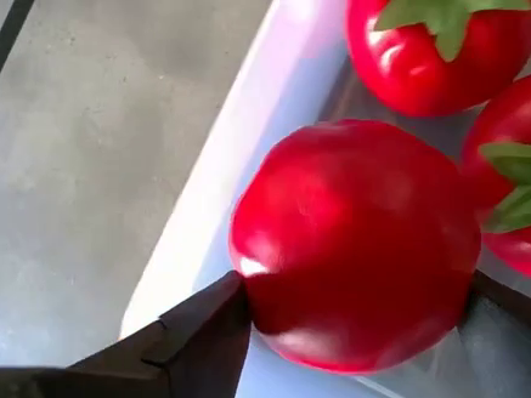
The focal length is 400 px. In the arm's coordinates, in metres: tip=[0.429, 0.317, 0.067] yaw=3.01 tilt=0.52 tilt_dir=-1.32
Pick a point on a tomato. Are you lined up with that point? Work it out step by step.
Tomato: pixel (354, 243)
Where the gripper would land: (357, 290)
Gap right in the picture ~ 0.004 m
Gap up in the picture ~ 0.012 m
Picture right, in the arm's axes = (cos(yaw), sin(yaw)) = (cos(3.01), sin(3.01)) = (-0.991, 0.131)
Picture up, in the arm's axes = (-sin(yaw), cos(yaw)) = (-0.131, -0.991)
Move = gap right * picture right + gap up * picture up = 0.004 * (-0.991, 0.131) + 0.012 * (-0.131, -0.991) = (-0.006, -0.011) m
Target = tip + move = (0.429, 0.317) + (-0.006, -0.011) = (0.423, 0.306) m
Length of the move = sqrt((-0.006)**2 + (-0.011)**2) = 0.013 m
Lined up (within 0.02 m)? 0.013 < 0.02, so yes
